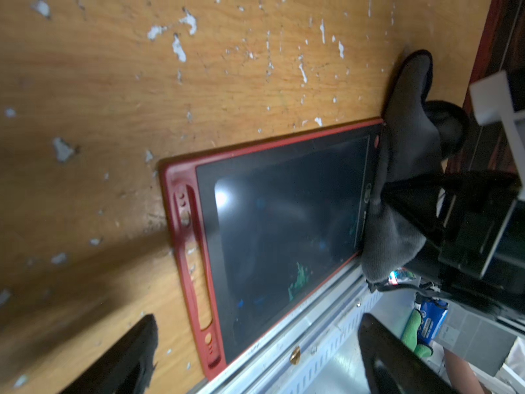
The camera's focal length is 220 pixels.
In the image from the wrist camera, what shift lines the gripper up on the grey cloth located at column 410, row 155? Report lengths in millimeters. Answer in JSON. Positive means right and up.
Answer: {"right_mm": 160, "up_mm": 24}
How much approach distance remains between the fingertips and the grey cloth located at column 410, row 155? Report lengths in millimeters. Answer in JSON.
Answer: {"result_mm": 157}
